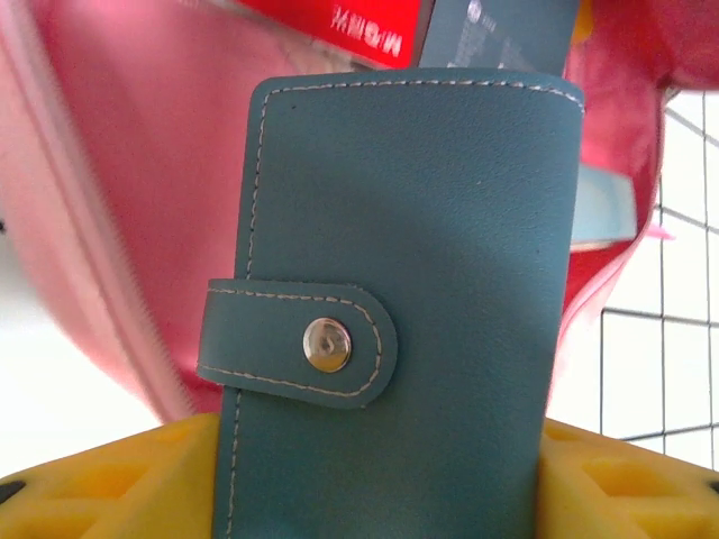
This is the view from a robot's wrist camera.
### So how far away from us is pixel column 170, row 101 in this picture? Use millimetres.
146 millimetres or so.

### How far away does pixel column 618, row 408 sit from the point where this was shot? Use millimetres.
I'd estimate 343 millimetres.

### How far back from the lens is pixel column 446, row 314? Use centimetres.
It's roughly 6.8 centimetres from the lens.

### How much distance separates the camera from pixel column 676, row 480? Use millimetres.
Its depth is about 65 millimetres.

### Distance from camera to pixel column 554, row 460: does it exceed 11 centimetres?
Nope

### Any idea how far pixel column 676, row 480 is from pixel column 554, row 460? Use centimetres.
My estimate is 1.7 centimetres.

